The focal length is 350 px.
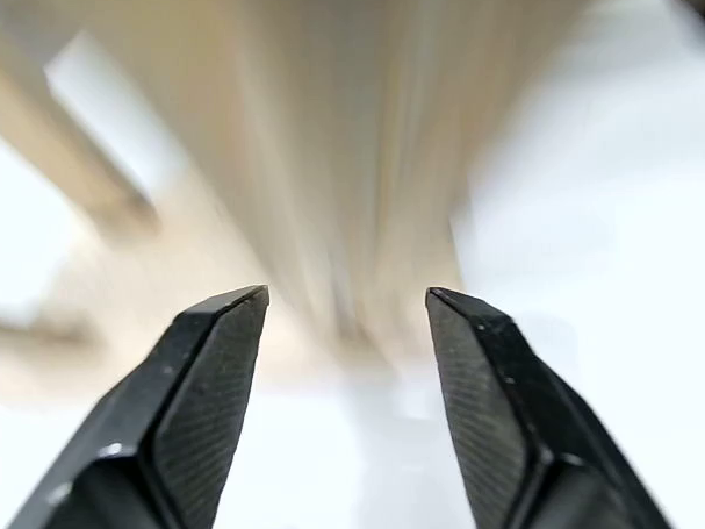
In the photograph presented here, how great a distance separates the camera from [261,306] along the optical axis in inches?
3.97

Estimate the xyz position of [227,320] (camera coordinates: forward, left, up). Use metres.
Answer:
(0.075, 0.027, -0.012)

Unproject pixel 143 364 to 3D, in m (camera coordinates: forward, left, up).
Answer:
(0.062, 0.037, -0.018)

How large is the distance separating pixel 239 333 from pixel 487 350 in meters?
0.055

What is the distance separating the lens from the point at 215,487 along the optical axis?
0.219ft

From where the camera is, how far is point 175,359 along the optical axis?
6.2cm

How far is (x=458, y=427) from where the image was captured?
0.074 metres

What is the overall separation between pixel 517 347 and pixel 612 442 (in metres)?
0.020

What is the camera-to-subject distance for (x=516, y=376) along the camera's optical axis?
5.9 cm

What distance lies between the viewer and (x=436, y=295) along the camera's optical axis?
9.4cm

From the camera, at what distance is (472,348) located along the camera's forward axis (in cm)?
6.7

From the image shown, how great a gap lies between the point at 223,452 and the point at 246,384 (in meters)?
0.018

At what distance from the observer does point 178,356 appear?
0.063 meters

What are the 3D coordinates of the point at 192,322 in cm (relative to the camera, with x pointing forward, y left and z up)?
(7.1, 3.2, -1.2)

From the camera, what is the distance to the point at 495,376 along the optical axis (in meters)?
0.059
